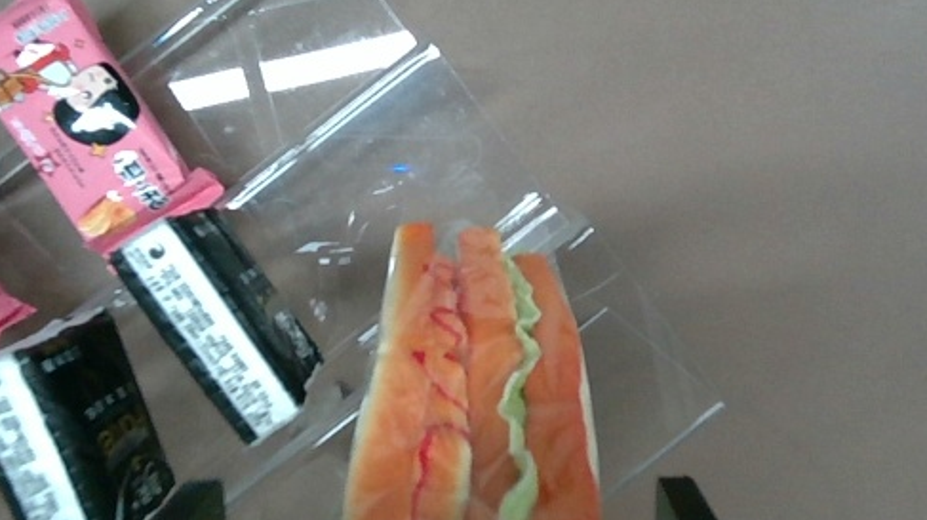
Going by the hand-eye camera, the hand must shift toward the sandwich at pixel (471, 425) up.
